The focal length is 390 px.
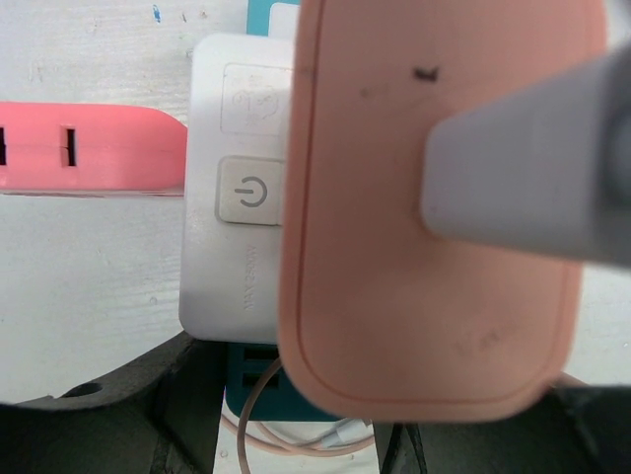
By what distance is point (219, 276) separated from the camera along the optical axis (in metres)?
0.079

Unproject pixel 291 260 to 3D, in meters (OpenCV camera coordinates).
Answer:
(-0.004, 0.003, 0.052)

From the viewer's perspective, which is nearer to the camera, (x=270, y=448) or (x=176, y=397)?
(x=176, y=397)

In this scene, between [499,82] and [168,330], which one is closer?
[499,82]

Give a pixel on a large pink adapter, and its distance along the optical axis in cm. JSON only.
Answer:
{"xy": [434, 248], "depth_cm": 5.2}

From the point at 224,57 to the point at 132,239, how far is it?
0.119 metres

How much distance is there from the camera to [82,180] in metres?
0.082

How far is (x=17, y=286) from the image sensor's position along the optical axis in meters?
0.167

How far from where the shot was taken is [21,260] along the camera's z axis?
0.165 meters

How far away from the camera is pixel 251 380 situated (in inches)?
4.52

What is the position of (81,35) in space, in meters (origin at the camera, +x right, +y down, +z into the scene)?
(-0.096, -0.081, 0.151)

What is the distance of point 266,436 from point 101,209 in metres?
0.134

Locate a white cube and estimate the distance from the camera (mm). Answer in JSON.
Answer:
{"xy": [238, 197], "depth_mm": 77}

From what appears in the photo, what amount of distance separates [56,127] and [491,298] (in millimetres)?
89

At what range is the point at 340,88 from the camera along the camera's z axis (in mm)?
50

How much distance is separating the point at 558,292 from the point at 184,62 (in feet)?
0.520

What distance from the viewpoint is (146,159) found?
3.28 inches

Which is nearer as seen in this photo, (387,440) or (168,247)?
(387,440)

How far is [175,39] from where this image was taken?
154mm
